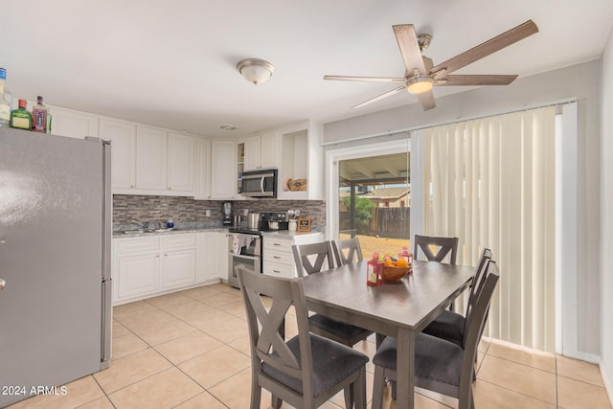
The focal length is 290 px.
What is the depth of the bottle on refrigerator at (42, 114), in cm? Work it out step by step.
Edge pixels: (41, 96), (41, 132)
Physical span ≈ 24.8 cm
Span in pixels = 132 − 96 = 36 px
Depth = focal length × physical span / span in pixels = 290 × 24.8 / 36 = 199.8 cm
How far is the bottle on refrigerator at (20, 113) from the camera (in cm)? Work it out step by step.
Edge pixels: (21, 99), (21, 129)
Physical span ≈ 19.8 cm
Span in pixels = 129 − 99 = 30 px
Depth = focal length × physical span / span in pixels = 290 × 19.8 / 30 = 191.4 cm
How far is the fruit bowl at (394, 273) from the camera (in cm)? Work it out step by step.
Edge pixels: (381, 271), (409, 272)
Physical span ≈ 17.8 cm
Span in pixels = √((409 − 381)² + (272 − 271)²) = 28 px
Depth = focal length × physical span / span in pixels = 290 × 17.8 / 28 = 184.4 cm
